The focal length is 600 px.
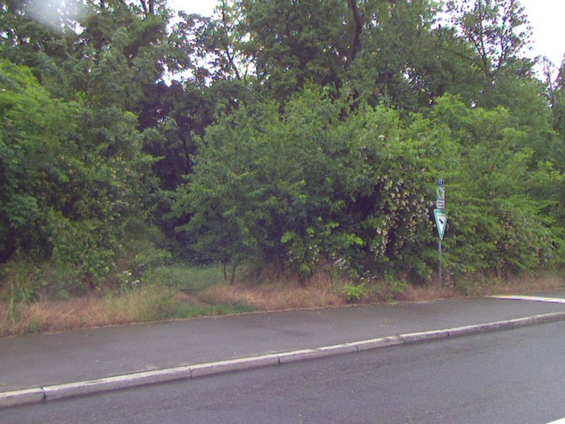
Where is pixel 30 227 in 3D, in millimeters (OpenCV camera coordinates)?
(-4935, 298, 11464)

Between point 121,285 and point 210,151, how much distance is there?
3.52 metres

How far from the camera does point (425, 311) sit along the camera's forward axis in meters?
11.1

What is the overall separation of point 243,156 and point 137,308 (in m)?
4.28

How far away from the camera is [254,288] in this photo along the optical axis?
13298mm

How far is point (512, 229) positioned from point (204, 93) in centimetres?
1403

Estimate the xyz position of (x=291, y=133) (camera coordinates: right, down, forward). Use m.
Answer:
(0.19, -1.78, 14.39)

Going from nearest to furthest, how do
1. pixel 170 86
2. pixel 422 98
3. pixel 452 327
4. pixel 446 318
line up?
pixel 452 327, pixel 446 318, pixel 170 86, pixel 422 98

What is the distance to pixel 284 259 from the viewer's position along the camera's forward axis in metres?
14.1

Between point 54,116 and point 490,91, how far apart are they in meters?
22.5

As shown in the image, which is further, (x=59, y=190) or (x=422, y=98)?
(x=422, y=98)

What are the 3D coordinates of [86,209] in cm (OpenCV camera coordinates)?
(-403, -5, 1216)

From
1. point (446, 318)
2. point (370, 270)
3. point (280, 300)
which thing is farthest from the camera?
point (370, 270)

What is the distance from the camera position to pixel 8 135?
36.3ft

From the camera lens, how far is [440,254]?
1576 cm

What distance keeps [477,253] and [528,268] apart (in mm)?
2865

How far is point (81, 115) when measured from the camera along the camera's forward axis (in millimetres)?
12134

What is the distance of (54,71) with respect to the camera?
1224cm

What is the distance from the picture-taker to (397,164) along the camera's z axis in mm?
13887

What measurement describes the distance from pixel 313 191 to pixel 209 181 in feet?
7.96

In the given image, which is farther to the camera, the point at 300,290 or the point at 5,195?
the point at 300,290

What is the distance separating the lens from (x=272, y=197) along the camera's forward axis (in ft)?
43.6

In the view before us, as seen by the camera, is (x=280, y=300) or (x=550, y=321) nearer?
(x=550, y=321)
